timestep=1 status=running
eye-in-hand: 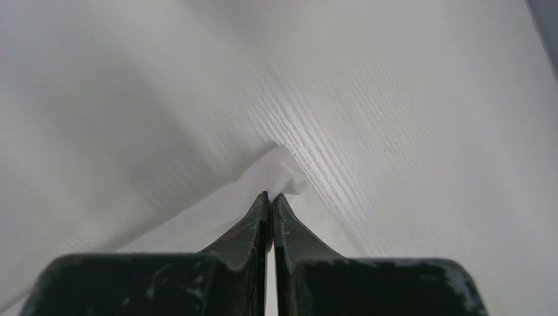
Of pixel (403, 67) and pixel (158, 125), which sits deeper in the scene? pixel (403, 67)
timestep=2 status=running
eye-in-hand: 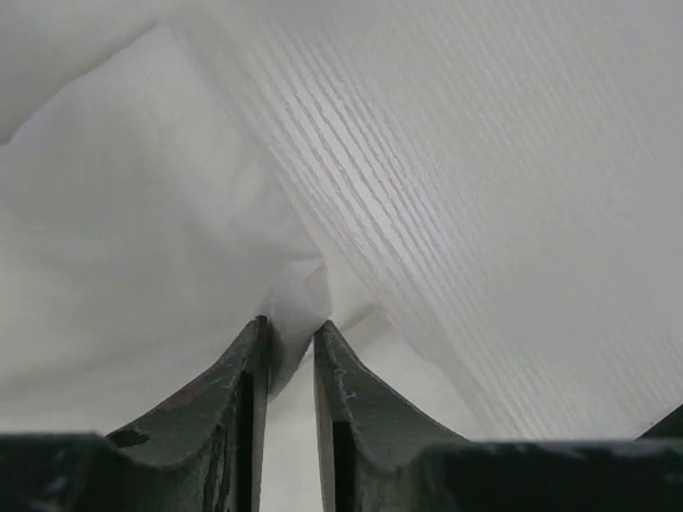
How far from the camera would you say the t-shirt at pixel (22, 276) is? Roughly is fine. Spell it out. seventeen centimetres
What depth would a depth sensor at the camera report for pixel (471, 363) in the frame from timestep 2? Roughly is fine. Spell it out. twenty-two centimetres
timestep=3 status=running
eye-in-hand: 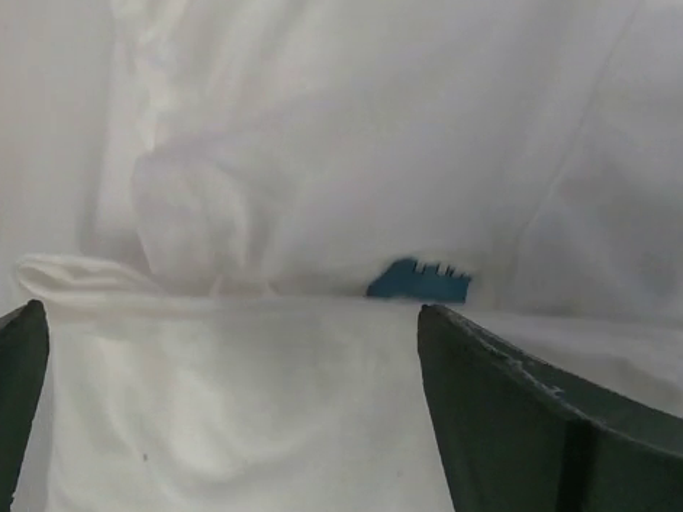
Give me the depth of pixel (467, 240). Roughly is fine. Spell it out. eighteen centimetres
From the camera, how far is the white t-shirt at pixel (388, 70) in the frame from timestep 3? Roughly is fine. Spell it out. nineteen centimetres
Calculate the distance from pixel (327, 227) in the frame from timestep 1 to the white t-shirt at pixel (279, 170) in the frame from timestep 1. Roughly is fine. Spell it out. six centimetres
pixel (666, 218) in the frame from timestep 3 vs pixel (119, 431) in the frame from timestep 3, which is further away pixel (119, 431) in the frame from timestep 3
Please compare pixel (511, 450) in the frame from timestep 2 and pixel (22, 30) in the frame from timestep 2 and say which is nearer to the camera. pixel (511, 450) in the frame from timestep 2
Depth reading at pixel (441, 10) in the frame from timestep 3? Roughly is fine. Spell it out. eighteen centimetres
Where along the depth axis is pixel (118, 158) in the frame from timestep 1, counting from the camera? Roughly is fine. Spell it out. seventeen centimetres
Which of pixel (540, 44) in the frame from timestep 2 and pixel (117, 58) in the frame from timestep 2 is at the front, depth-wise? pixel (117, 58) in the frame from timestep 2
